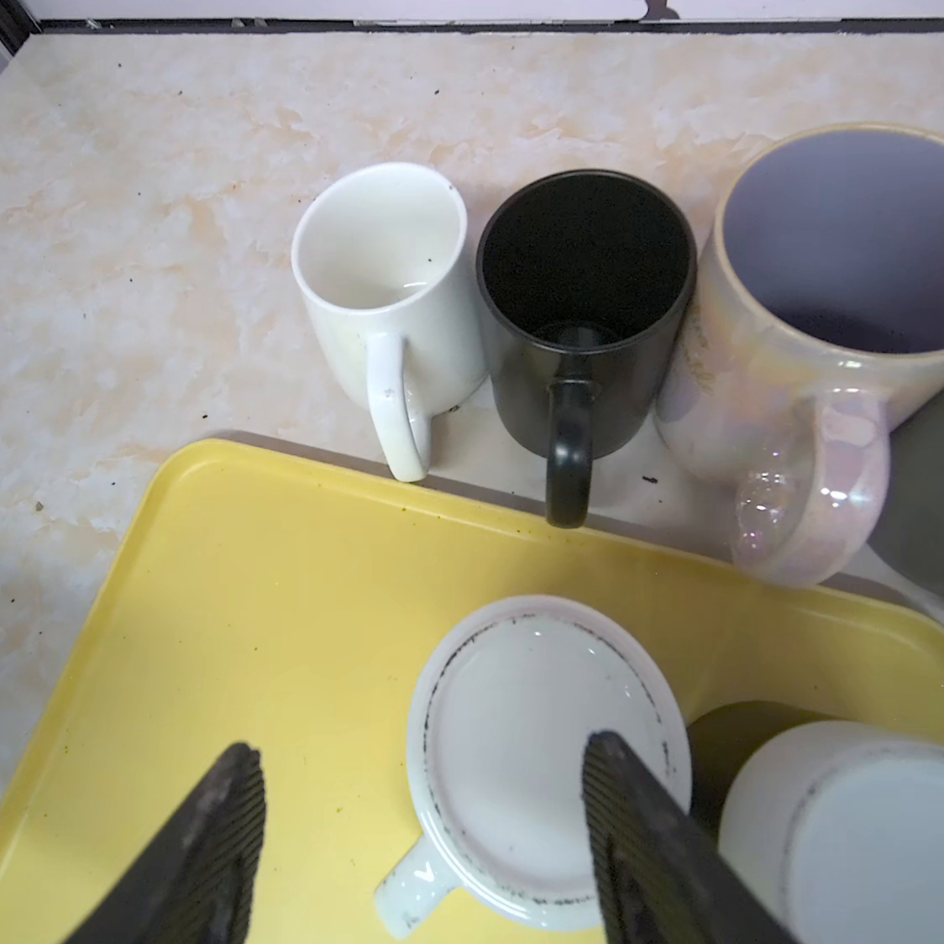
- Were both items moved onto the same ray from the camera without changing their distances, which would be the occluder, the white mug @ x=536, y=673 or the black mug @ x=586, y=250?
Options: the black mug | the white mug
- the white mug
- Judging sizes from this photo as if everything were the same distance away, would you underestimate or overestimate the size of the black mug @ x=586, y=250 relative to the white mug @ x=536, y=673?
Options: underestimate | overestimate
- underestimate
